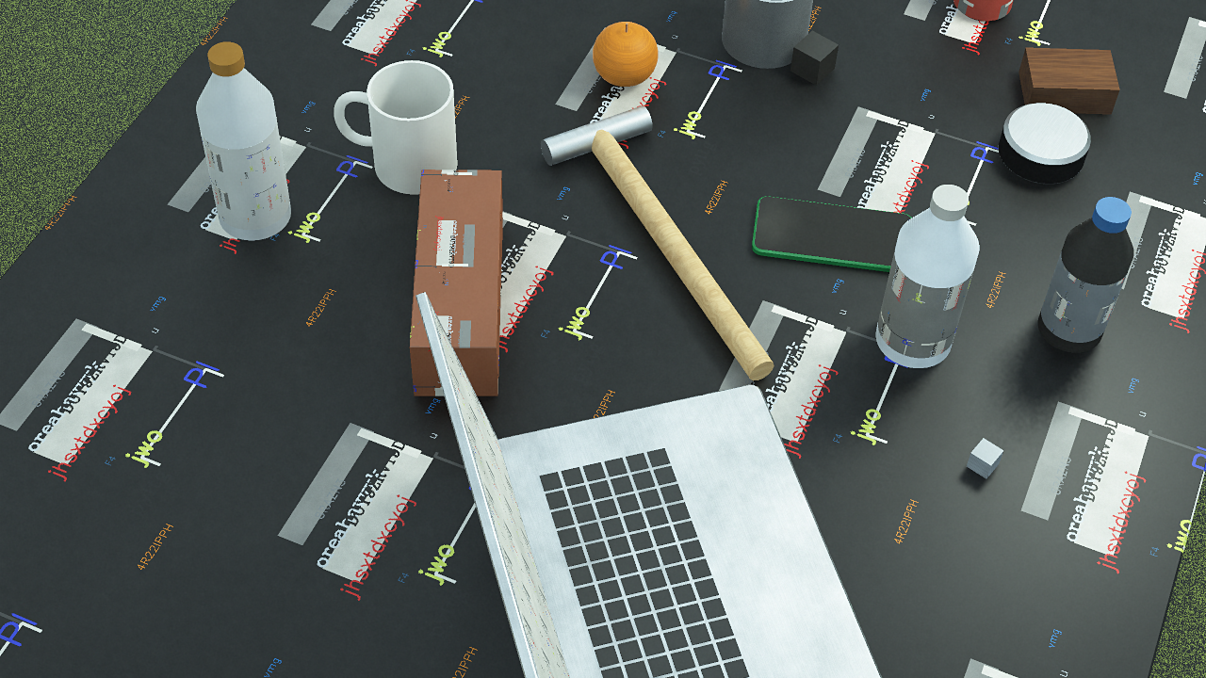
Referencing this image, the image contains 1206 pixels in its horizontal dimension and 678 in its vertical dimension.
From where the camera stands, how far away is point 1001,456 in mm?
1545

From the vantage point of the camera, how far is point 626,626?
1.434 meters

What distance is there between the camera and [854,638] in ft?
4.704

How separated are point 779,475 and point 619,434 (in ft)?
0.465

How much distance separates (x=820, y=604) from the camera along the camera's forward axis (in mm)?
1453

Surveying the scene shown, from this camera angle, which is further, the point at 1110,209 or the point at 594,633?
the point at 1110,209

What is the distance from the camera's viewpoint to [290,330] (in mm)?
1627

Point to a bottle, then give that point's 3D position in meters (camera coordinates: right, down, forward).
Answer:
[928, 282], at (0.276, -0.048, 1.527)

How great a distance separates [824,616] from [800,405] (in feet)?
0.718

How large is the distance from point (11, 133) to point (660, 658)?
1.816 metres

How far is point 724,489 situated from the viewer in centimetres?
151.9

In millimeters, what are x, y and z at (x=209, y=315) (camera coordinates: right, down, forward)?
(-357, -21, 1635)

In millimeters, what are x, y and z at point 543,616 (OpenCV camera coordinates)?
(-45, 210, 1361)

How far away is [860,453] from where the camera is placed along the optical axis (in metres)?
1.560

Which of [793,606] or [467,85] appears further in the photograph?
[467,85]

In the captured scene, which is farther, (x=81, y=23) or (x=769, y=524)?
(x=81, y=23)

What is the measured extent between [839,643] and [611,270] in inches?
17.11

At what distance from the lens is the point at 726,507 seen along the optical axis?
59.37 inches

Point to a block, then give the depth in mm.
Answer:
(1069, 79), 1809 mm
